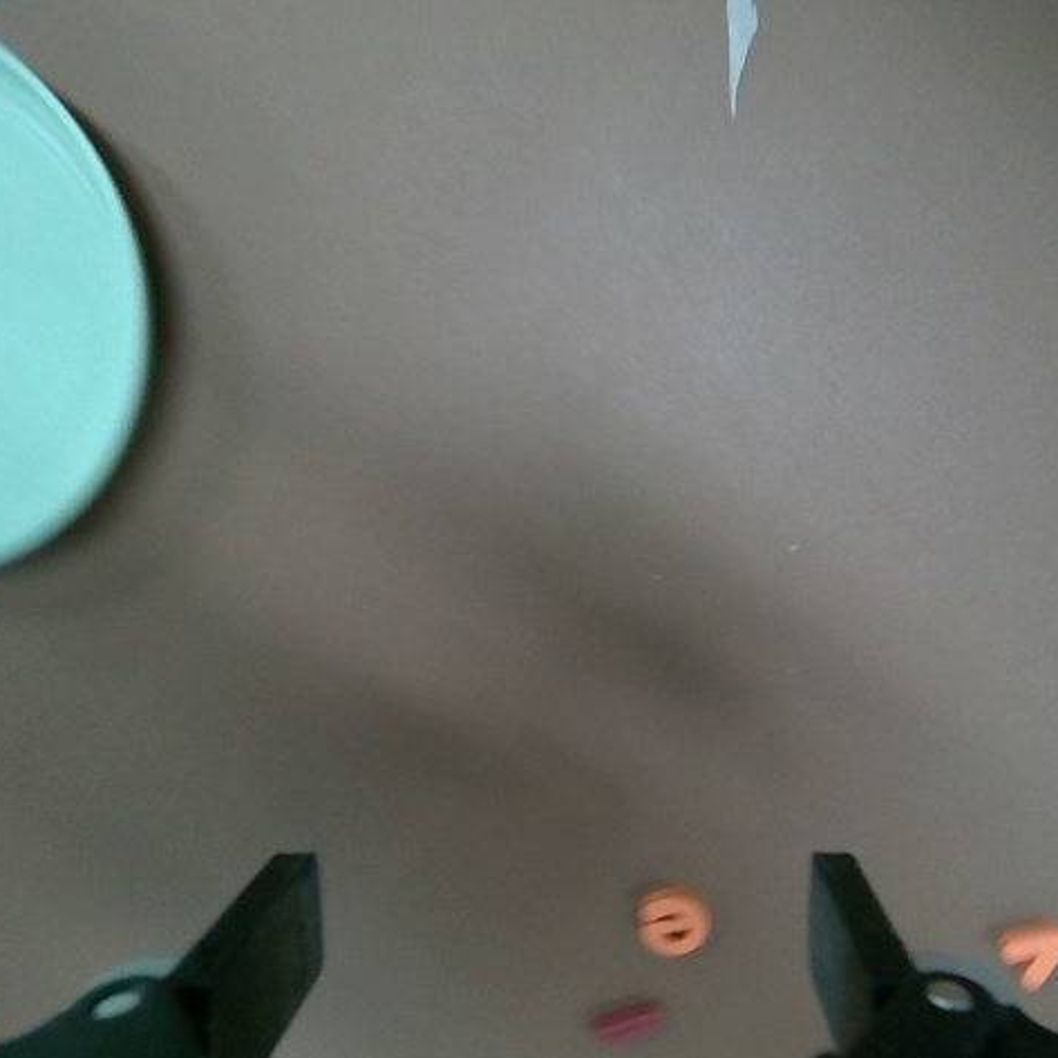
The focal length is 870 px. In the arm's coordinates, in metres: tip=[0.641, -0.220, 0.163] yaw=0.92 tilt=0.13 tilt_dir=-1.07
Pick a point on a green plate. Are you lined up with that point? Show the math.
Green plate: pixel (23, 314)
Spot straight below the gripper: (615, 618)
Gap right in the image ≈ -0.215 m
Gap up in the image ≈ 0.119 m
Image right, in the arm's axes = (cos(yaw), sin(yaw)) = (cos(0.92), sin(0.92)) = (0.606, 0.796)
Image up, in the arm's axes = (-sin(yaw), cos(yaw)) = (-0.796, 0.606)
Move = gap right · image right + gap up · image up = -0.215 · (0.606, 0.796) + 0.119 · (-0.796, 0.606) = (-0.225, -0.099) m
Target = tip + move = (0.641, -0.220) + (-0.225, -0.099) = (0.416, -0.319) m
Length of the move = √((-0.225)² + (-0.099)²) = 0.246 m
Lined up (within 0.02 m)? 0.246 ≥ 0.02, so no
